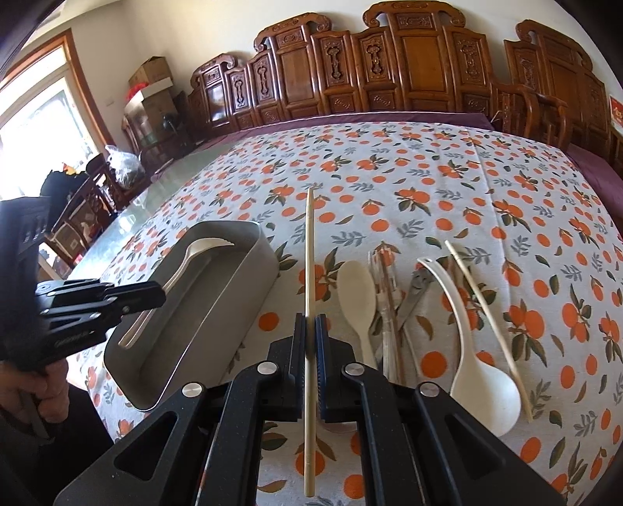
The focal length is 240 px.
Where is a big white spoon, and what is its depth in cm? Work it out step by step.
Pixel: (355, 283)
Edges: (345, 317), (375, 312)
Size in the image = √((375 − 345)² + (317 − 312)²) = 30 px
Real size ≈ 2.6 cm
Distance from the camera = focal length × real size ÷ size in the image = 240 × 2.6 ÷ 30 = 20.8 cm
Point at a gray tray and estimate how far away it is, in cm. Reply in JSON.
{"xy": [169, 348], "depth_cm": 22.2}
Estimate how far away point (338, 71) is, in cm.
97.2
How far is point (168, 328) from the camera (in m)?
0.242
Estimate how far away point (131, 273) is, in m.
0.357
